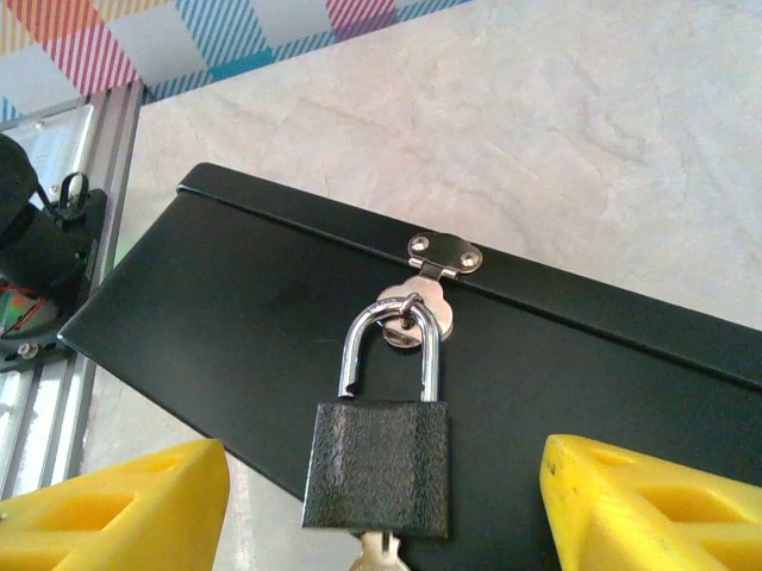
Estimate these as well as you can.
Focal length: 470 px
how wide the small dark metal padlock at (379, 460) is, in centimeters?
around 3.0 cm
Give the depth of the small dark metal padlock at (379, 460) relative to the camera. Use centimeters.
around 10.2 cm
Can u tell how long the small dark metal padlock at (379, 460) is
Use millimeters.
around 57 mm
